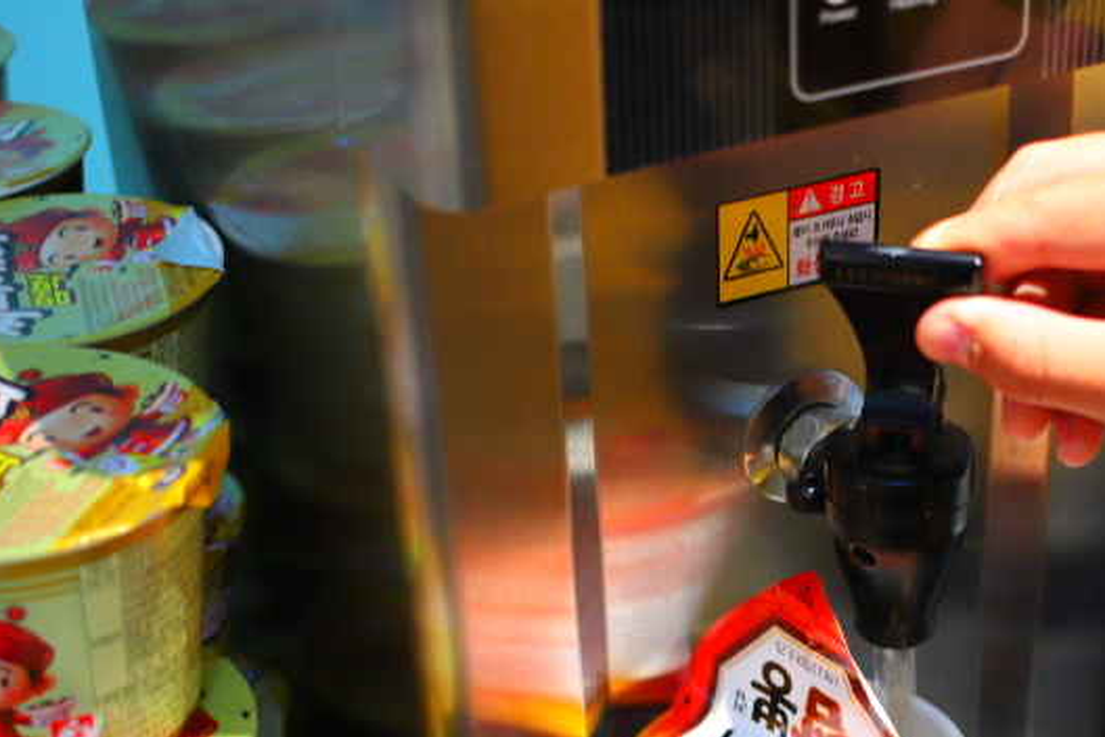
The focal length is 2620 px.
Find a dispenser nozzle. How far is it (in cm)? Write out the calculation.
Position in the image: (894, 444)
Edge pixels: (894, 248), (894, 645)
Span in pixels = 645 − 248 = 397 px
Real span ≈ 11.4 cm
Distance = focal length × real span / span in pixels = 2620 × 11.4 / 397 = 75.2 cm
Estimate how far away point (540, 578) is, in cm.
76.6
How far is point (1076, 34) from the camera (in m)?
0.77
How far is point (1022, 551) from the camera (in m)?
0.90
